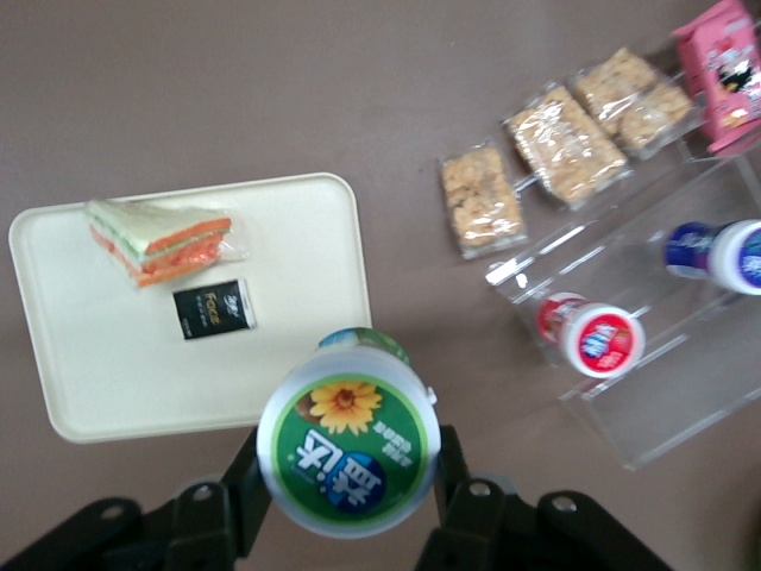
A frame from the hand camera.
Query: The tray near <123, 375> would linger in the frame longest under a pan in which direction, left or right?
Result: left
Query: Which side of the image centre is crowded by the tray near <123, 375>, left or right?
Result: left
